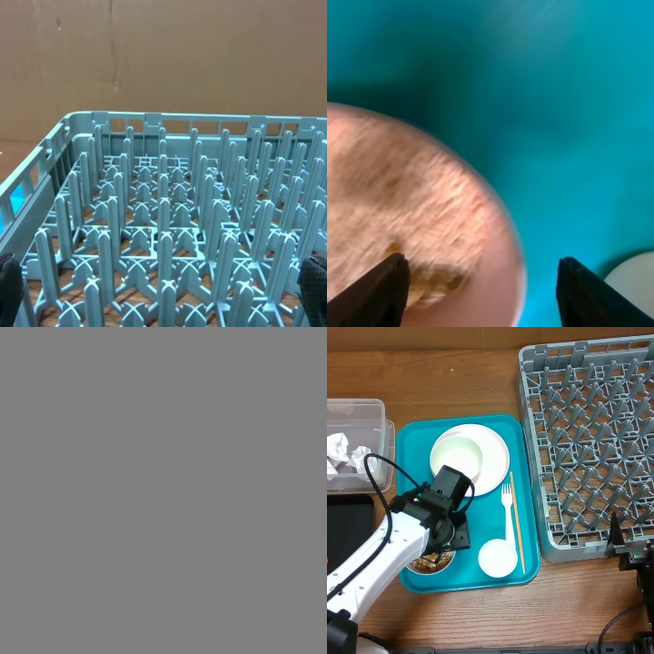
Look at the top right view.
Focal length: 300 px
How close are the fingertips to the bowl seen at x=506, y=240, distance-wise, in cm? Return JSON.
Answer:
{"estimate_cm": 3.3}
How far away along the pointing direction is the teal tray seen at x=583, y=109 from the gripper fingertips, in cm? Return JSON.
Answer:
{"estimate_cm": 5.4}
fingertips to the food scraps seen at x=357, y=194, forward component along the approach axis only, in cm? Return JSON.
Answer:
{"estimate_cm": 2.4}
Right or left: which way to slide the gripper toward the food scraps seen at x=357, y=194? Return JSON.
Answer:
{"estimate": "left"}
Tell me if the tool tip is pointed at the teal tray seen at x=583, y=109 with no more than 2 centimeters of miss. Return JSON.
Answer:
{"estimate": false}
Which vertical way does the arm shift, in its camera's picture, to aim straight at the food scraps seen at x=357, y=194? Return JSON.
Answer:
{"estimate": "up"}
